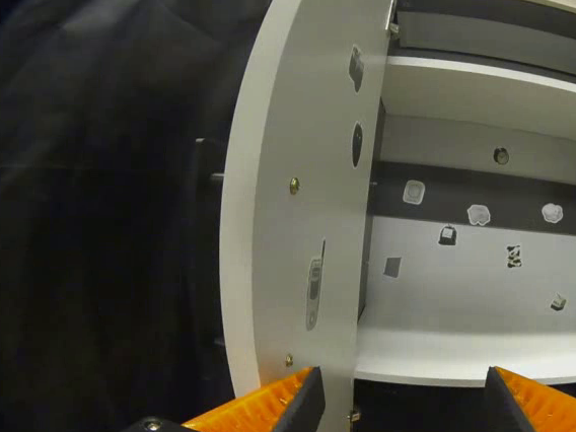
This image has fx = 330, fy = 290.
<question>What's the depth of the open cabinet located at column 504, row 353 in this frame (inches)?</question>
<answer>14.1</answer>
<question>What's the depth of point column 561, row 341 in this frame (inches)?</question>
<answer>14.1</answer>
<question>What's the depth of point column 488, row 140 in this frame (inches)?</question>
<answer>21.6</answer>
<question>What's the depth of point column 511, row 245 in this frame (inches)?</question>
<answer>21.0</answer>
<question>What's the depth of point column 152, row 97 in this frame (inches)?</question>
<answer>25.6</answer>
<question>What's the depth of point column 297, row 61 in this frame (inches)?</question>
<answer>4.9</answer>
